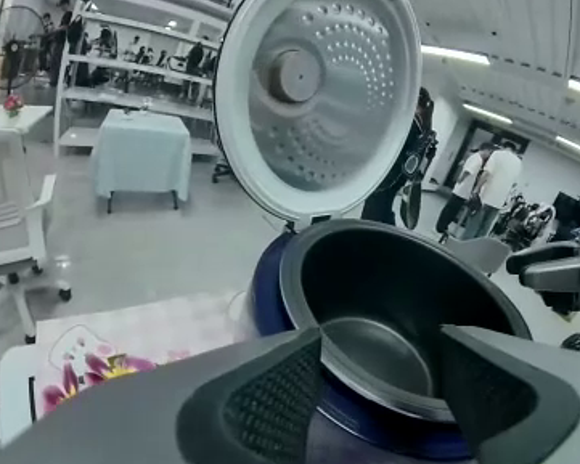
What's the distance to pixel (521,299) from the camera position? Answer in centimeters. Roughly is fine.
Close to 210 cm.
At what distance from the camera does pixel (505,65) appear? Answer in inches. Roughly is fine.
Close to 81 in.
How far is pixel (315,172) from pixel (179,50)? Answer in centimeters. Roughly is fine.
~334 cm
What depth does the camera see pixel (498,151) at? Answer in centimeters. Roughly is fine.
Estimated at 215 cm.
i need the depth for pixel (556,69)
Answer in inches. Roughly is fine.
The camera is 56 in from pixel (556,69).
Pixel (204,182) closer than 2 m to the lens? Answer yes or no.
no
